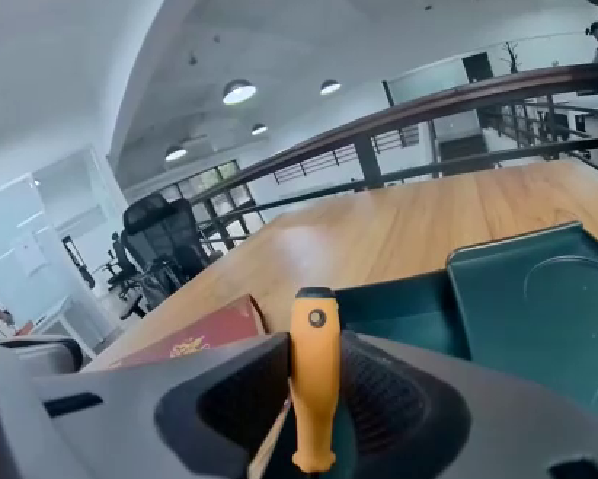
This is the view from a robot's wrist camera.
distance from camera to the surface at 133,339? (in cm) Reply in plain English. Seen from the camera, the surface at 133,339 lies at a depth of 43.1 cm.
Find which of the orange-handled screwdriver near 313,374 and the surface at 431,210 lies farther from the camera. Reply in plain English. Between the surface at 431,210 and the orange-handled screwdriver near 313,374, the one that lies farther from the camera is the surface at 431,210.
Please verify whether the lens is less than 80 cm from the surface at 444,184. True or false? True
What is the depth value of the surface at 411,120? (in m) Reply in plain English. Looking through the camera, the surface at 411,120 is about 0.589 m away.
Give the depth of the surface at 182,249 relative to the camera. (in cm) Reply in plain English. The surface at 182,249 is at a depth of 134.7 cm.
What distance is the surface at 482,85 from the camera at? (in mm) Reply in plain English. Looking through the camera, the surface at 482,85 is about 414 mm away.
